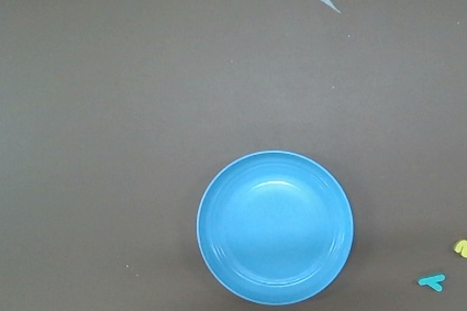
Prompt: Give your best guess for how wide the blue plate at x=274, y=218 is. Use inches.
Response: Approximately 7.8 inches.

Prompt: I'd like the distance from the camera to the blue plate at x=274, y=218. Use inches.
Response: Approximately 21.8 inches.

